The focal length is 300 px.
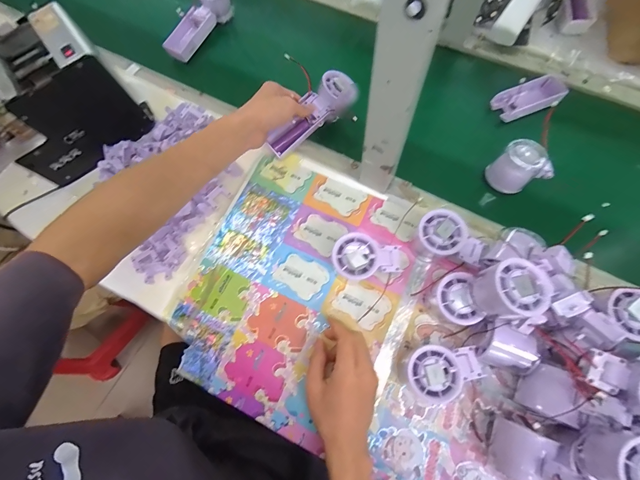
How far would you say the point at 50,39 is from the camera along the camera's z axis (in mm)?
391

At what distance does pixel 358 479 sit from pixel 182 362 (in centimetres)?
25.9

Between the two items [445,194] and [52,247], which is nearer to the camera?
[52,247]

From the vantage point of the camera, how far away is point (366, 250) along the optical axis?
37.6cm

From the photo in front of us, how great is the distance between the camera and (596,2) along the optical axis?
51.9cm

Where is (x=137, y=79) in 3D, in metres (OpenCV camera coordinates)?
(-0.332, -0.293, 0.554)

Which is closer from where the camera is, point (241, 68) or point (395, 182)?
point (395, 182)

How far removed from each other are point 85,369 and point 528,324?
119.3 centimetres

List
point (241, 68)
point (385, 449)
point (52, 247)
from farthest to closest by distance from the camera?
point (241, 68)
point (385, 449)
point (52, 247)

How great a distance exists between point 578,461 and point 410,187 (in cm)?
35.5

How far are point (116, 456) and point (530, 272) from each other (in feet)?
1.378

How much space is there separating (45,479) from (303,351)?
0.821ft

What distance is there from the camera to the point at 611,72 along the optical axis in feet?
1.650

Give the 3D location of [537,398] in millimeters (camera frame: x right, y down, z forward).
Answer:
(234, 170, 326)

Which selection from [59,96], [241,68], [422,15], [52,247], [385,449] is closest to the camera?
[422,15]

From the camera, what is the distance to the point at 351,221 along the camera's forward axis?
44.0 cm

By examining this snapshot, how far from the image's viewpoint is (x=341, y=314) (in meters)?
0.405

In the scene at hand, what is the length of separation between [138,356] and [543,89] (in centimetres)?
137.2

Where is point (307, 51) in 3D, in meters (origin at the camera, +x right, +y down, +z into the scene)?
(-0.027, -0.400, 0.644)

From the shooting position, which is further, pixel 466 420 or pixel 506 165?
pixel 506 165

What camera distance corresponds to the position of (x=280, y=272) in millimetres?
426

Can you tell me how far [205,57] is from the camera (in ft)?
2.049

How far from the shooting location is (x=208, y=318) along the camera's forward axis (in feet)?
1.363
